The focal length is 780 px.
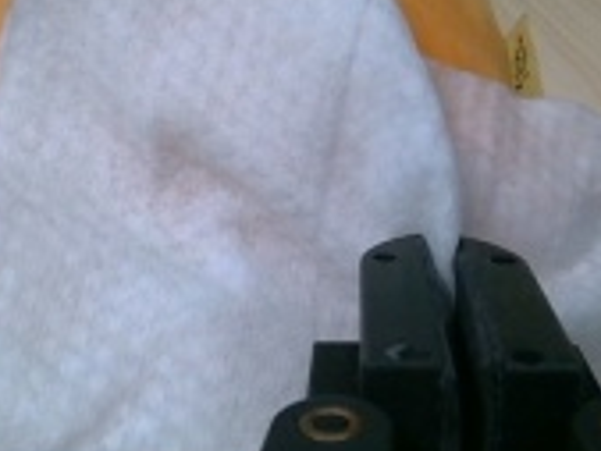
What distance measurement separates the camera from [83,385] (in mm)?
108

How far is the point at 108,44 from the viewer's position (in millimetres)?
129

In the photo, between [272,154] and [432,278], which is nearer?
[432,278]

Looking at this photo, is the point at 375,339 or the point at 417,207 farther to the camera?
the point at 417,207

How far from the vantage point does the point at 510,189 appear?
0.130 metres

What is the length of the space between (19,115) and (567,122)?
0.303 feet

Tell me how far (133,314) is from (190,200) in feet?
0.062

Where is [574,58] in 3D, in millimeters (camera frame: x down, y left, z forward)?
(-51, -84, 233)

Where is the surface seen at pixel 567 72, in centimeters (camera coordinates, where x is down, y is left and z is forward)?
(-4.6, -8.1, 23.0)

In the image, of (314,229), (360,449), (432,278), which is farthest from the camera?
(314,229)

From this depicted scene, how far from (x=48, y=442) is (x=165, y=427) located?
1.6 centimetres

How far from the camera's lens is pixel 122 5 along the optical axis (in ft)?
0.434

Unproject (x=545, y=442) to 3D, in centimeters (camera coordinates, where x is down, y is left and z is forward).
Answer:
(2.0, -2.3, 7.1)

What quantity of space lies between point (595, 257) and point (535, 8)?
5.46 inches

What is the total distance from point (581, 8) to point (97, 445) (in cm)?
20.8

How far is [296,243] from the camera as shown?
11.5cm

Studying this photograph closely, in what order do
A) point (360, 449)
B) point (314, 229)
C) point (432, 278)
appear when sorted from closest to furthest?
point (360, 449), point (432, 278), point (314, 229)

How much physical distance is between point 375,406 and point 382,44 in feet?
0.225

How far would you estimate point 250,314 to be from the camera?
109mm

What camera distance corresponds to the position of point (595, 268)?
133 mm

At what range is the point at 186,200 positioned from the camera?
4.62 inches

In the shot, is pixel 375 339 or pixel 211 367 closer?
pixel 375 339

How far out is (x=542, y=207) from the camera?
0.432 feet
